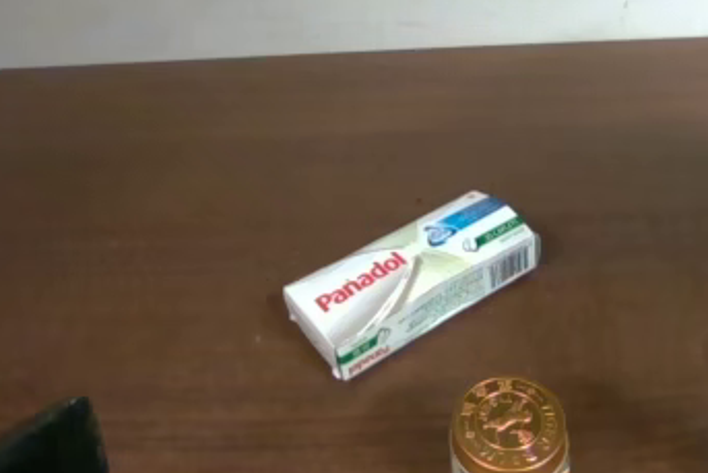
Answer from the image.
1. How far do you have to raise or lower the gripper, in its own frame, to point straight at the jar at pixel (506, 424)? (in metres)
The gripper's vertical error to the jar at pixel (506, 424), expressed in its own frame, is 0.097 metres down.
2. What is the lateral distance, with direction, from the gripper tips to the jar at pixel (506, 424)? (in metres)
Relative to the jaws, the side-to-side position of the jar at pixel (506, 424) is 0.025 metres right.
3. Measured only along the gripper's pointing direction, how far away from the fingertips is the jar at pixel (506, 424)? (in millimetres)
Measured along the approach axis, the fingertips are short of the jar at pixel (506, 424) by 97 millimetres.
